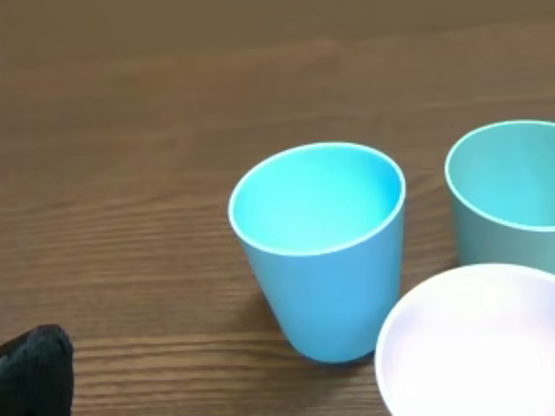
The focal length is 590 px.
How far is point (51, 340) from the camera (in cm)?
8.8
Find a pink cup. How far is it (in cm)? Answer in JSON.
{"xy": [505, 355], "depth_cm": 21.9}
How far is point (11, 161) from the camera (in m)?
0.462
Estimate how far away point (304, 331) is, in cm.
26.2
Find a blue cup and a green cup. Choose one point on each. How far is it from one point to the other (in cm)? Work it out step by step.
Blue cup: pixel (317, 199), depth ≈ 29.0 cm
Green cup: pixel (537, 179), depth ≈ 29.4 cm
Difference in the image plane ≈ 11.0 cm
Depth difference = 29.4 - 29.0 = 0.4 cm
Distance = sqrt(difference in the image plane^2 + depth difference^2) = sqrt(11.0^2 + 0.4^2) = 11.0 cm
